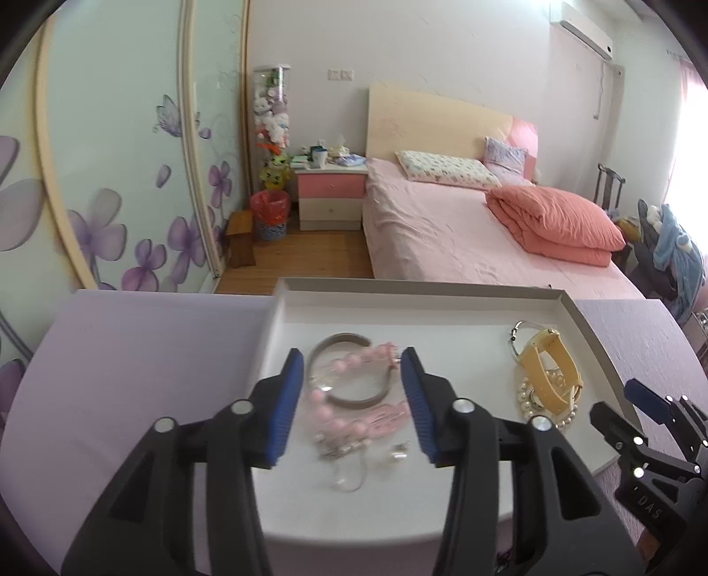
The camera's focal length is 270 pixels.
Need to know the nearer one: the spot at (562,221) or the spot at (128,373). the spot at (128,373)
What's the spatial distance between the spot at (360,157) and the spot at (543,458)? around 193.3 cm
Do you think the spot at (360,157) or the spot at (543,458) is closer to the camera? the spot at (543,458)
